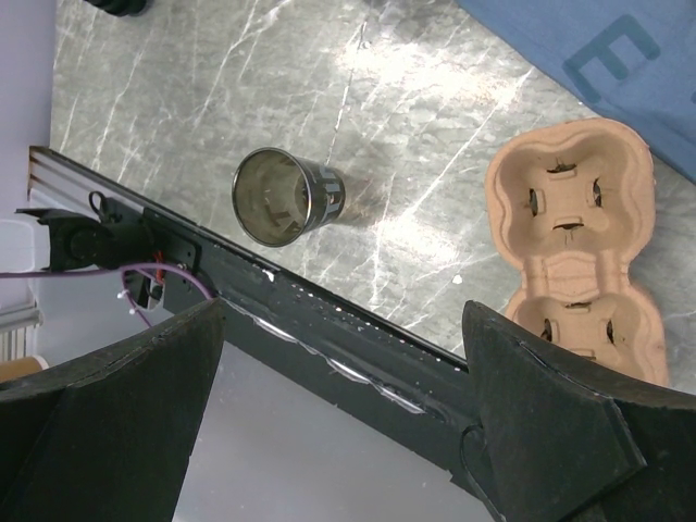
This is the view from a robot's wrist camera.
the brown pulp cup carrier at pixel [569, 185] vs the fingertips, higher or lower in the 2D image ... higher
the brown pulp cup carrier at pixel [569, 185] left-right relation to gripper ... right
